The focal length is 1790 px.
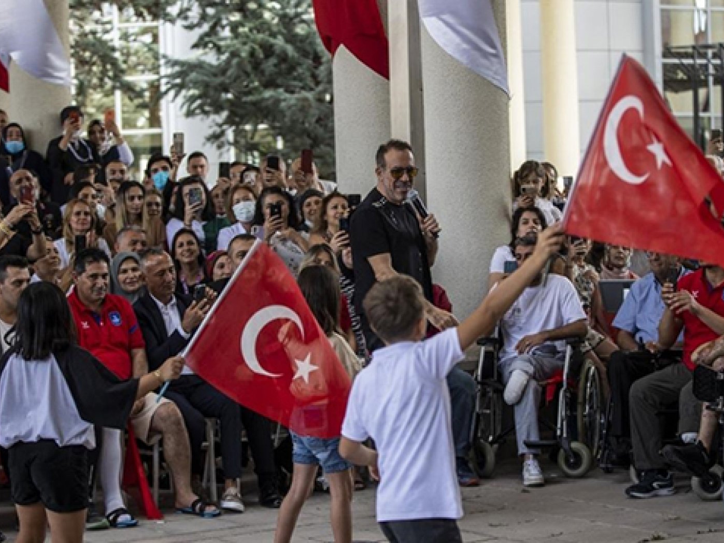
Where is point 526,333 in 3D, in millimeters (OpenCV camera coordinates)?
(1169, 439, 12705)

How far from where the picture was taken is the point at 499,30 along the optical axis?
45.0 ft

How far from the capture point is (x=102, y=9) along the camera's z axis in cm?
3646

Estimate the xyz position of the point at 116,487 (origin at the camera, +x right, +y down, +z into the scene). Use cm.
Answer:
(-152, 135, 1112)

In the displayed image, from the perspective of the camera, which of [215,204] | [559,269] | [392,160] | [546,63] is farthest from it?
[546,63]

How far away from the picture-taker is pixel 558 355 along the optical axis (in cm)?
1275

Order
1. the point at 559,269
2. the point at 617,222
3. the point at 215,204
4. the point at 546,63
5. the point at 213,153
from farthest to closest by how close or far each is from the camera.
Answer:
1. the point at 213,153
2. the point at 546,63
3. the point at 215,204
4. the point at 559,269
5. the point at 617,222

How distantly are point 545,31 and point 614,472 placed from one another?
1966 centimetres

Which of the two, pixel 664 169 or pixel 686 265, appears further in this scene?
pixel 686 265

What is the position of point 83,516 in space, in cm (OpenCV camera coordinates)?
(-127, 112, 815)

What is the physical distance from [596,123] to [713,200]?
1.85 feet

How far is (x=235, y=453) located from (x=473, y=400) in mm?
1675

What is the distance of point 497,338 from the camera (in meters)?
12.8

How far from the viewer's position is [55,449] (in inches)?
320

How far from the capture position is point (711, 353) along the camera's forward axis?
1111cm

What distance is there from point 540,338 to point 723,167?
7.29 metres

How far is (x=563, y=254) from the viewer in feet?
44.0

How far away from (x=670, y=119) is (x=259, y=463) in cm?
552

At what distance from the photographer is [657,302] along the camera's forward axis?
12.5m

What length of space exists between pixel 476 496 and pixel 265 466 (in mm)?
1419

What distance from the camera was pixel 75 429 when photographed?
8201mm

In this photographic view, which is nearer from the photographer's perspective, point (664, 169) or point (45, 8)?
point (664, 169)

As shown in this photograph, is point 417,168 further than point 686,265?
Yes
